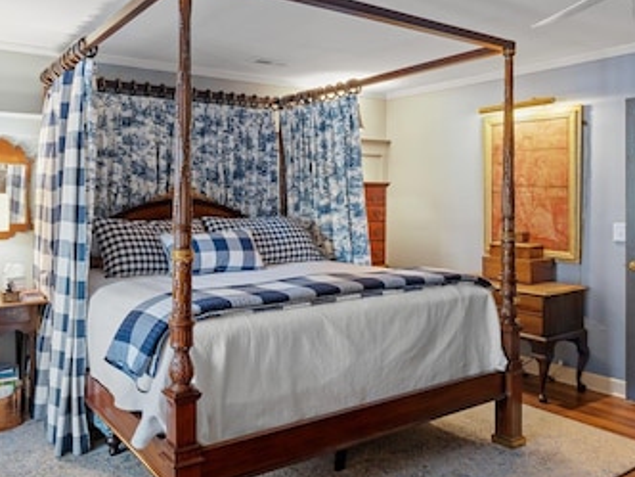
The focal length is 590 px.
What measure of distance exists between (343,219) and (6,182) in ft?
8.09

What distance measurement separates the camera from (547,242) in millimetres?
4859

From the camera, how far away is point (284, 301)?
8.67ft

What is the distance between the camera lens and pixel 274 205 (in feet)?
16.4

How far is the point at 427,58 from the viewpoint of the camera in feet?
15.4

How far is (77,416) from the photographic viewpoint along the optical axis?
10.0 feet

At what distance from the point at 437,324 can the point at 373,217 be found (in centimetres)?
231

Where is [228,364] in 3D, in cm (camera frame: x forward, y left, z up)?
(234, 36, -49)

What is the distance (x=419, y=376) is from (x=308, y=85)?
322 centimetres

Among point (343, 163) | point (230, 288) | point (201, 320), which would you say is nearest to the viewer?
point (201, 320)

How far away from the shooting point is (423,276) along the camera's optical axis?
3299 millimetres

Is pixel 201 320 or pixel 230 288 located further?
pixel 230 288

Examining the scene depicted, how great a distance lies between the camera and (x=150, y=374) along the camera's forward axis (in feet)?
7.52

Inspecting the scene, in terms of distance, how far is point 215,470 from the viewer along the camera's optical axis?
2268 millimetres

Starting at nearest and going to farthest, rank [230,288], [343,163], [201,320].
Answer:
[201,320] < [230,288] < [343,163]

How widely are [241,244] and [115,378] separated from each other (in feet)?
5.34

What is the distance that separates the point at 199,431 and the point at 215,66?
10.4ft

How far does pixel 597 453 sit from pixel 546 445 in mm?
249

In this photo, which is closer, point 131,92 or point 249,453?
point 249,453

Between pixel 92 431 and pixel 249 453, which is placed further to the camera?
pixel 92 431

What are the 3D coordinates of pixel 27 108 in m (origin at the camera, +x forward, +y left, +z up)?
(3.80, 1.99, 0.89)

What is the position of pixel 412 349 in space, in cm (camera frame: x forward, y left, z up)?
(300, -44, -53)

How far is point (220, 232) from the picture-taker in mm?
4095
